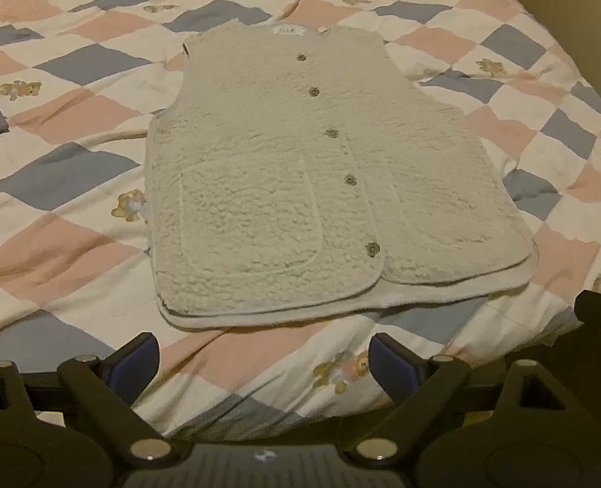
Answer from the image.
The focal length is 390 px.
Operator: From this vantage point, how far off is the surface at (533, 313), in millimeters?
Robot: 434
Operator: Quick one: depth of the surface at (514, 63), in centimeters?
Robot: 72.7
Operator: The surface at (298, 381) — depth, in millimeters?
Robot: 362
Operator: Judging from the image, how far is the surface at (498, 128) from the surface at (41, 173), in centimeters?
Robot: 72.3
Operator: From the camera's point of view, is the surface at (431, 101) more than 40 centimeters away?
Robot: yes
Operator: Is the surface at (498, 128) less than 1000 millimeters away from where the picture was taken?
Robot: yes
